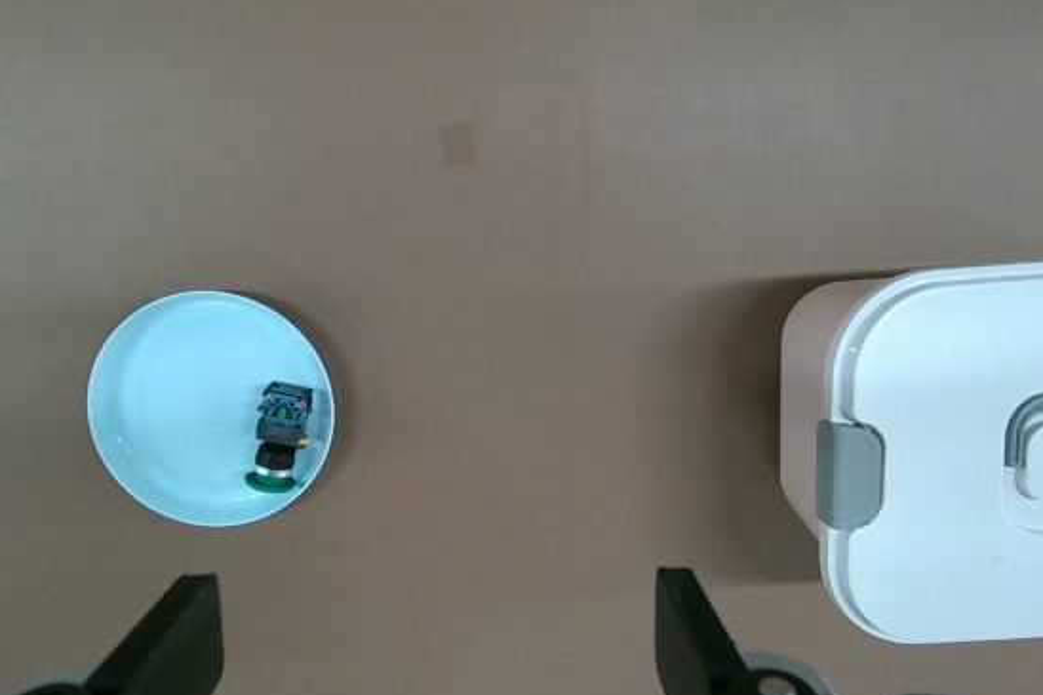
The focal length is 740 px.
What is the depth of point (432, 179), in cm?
54.9
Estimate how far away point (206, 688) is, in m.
0.14
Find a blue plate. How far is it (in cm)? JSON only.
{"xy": [160, 414], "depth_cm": 56.6}
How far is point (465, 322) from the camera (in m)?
0.57
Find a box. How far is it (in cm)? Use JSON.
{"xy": [962, 448], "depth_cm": 43.0}
